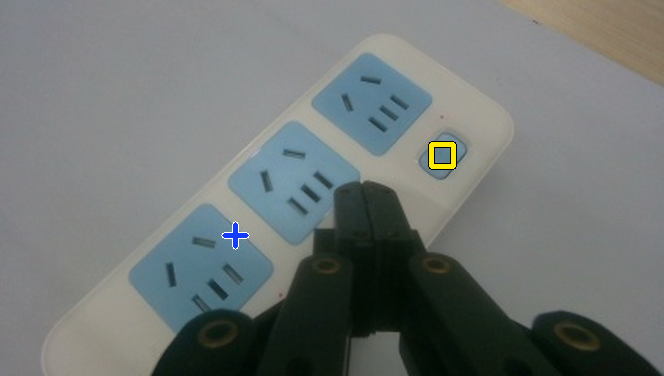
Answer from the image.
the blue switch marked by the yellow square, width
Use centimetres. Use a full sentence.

For the blue switch marked by the yellow square, the width is 1.2 cm.

